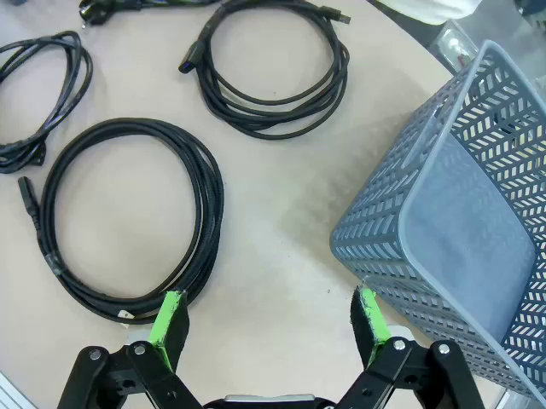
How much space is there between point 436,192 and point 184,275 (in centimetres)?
25.7

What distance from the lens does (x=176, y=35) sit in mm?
267

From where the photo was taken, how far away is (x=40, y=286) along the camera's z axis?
21.3 cm

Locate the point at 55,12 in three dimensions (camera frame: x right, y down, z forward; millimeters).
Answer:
(-261, -239, 244)

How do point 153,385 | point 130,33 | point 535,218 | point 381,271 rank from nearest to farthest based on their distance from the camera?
point 153,385 → point 381,271 → point 130,33 → point 535,218

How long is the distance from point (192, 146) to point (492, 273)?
1.172 feet

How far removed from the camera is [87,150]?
0.778 feet

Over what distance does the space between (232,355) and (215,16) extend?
1.044 ft

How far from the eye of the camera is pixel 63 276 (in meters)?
0.209

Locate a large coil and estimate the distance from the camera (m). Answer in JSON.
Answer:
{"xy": [212, 196], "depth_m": 0.241}

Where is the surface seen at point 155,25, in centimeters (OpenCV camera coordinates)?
(-12.2, -19.3, 26.4)

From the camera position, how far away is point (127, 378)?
0.085 meters

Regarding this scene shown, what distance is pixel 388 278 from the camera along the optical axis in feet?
0.655

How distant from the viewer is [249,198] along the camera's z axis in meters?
0.259

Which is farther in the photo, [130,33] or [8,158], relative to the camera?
[130,33]

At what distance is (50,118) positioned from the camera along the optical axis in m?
0.212

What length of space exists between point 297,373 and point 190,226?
0.159 meters

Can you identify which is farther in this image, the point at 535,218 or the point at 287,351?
the point at 535,218
